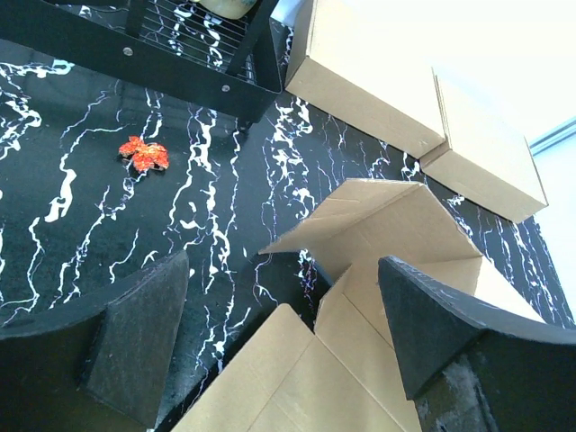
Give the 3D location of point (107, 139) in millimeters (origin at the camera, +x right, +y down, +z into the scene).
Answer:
(-175, -77, 336)

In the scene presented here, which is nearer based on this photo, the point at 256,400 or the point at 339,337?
the point at 256,400

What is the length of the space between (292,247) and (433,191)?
1.068ft

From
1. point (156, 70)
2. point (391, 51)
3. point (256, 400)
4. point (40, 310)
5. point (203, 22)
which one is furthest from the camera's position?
point (391, 51)

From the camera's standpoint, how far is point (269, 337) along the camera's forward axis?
32.2cm

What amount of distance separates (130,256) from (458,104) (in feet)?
1.945

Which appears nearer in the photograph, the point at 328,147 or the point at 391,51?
the point at 328,147

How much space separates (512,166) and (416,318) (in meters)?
0.644

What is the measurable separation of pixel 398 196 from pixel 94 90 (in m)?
0.312

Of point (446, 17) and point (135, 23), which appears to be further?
point (446, 17)

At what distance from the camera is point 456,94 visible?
63.7 centimetres

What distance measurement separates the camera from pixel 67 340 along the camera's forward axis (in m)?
0.069

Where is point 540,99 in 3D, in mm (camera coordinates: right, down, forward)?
(525, -251, 726)

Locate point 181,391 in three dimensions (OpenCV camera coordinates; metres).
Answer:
(-0.086, 0.137, 0.277)

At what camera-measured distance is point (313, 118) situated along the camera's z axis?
1.652 ft

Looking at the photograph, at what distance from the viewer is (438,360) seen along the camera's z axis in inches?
3.69

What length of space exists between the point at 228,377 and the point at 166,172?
203mm

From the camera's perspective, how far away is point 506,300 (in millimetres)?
231

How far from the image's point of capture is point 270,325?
32.7 cm

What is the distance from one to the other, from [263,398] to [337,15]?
1.744 ft

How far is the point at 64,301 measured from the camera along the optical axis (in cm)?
26.4

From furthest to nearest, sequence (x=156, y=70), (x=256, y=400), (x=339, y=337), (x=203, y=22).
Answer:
(x=203, y=22), (x=339, y=337), (x=156, y=70), (x=256, y=400)

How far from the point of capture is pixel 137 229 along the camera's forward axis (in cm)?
31.4
